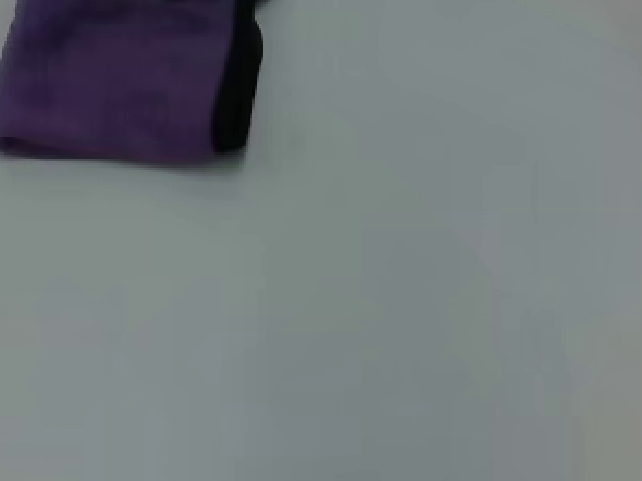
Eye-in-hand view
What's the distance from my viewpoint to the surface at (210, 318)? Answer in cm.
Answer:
52.3 cm
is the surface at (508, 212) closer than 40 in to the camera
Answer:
yes
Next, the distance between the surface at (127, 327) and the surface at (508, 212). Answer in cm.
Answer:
16.2 cm
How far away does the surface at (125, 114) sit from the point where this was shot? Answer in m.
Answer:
0.561 m
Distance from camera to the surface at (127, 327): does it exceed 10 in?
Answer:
yes
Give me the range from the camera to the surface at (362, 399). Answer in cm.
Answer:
50.5 cm
